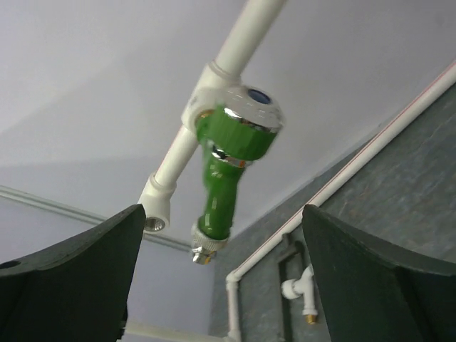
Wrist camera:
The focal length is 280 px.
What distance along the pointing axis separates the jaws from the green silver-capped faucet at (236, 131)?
~2.3 cm
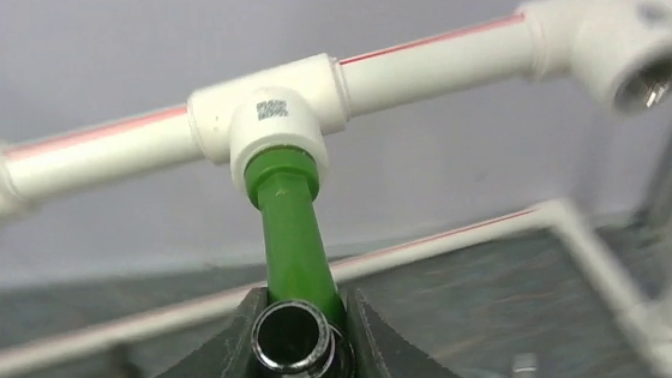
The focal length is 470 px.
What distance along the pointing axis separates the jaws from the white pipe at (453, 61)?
~9.7 cm
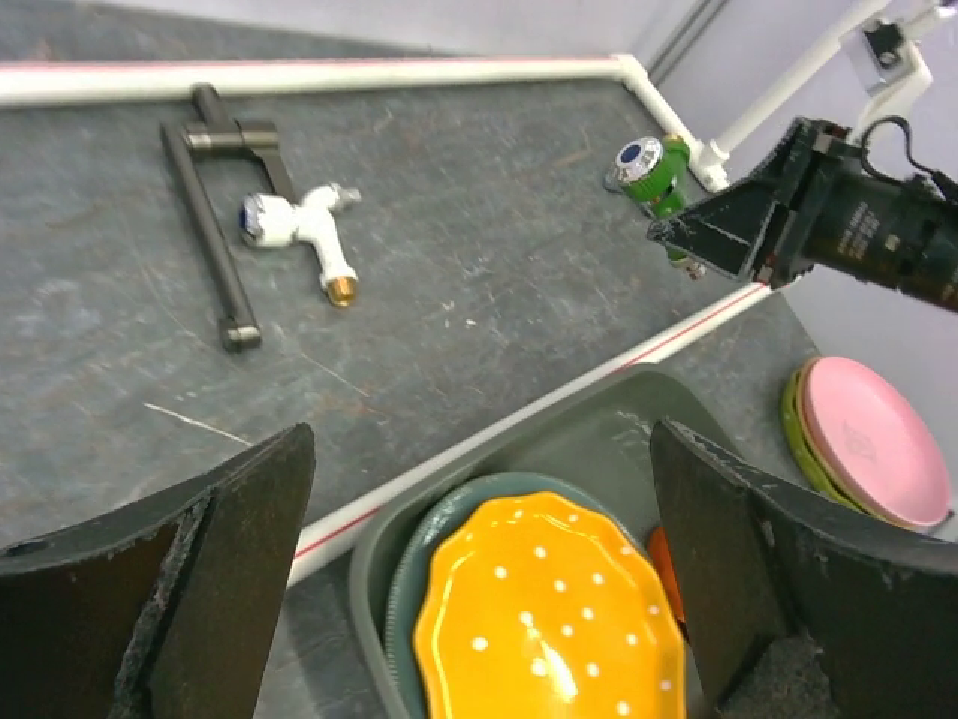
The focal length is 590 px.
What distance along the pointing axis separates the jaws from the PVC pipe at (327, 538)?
~6.0 cm
